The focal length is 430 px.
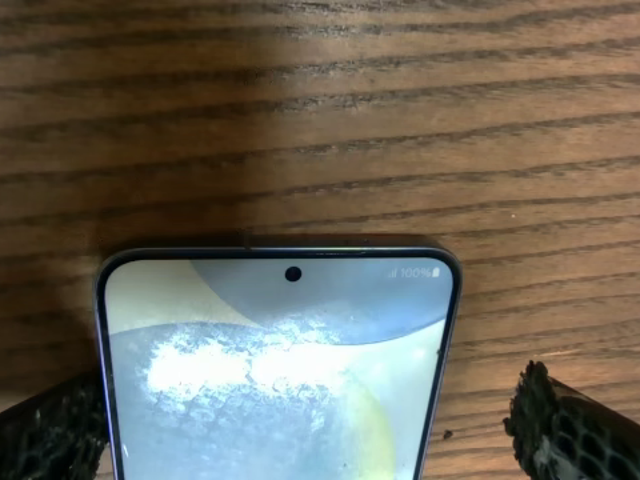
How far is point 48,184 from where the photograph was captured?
7.6cm

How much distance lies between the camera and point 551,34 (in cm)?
8.7

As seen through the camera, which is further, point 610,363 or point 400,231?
point 610,363

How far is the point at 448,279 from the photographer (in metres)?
0.094

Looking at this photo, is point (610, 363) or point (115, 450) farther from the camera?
point (610, 363)

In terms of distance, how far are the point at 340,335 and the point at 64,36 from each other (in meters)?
0.074

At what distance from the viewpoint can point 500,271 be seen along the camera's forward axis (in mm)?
106

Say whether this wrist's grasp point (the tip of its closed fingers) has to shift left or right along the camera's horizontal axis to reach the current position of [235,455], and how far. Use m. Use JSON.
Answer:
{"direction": "left", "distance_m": 0.018}

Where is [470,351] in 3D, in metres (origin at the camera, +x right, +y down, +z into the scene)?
(0.039, 0.029, 0.113)

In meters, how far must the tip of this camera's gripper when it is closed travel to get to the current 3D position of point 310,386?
0.002

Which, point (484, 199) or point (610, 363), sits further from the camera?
point (610, 363)

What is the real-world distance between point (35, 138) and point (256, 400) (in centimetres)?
6.7

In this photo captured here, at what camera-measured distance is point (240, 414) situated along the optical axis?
96mm

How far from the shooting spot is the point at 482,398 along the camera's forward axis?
4.73 inches

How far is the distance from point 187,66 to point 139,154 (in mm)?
18

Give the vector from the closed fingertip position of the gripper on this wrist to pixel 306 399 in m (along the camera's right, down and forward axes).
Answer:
(-0.002, 0.002, 0.003)

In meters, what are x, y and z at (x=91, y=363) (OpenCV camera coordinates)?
(-0.048, 0.026, 0.091)

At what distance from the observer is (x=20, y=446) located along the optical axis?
0.068 m

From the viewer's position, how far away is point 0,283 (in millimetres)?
81

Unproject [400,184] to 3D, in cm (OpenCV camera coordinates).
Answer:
(1.7, -1.2, 9.2)

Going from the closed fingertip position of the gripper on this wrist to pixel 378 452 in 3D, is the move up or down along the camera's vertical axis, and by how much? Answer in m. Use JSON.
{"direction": "down", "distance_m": 0.019}

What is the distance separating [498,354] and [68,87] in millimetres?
114

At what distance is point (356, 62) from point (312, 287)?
0.044 m

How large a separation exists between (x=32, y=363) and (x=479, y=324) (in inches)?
4.02

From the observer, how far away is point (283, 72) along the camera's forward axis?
79 millimetres
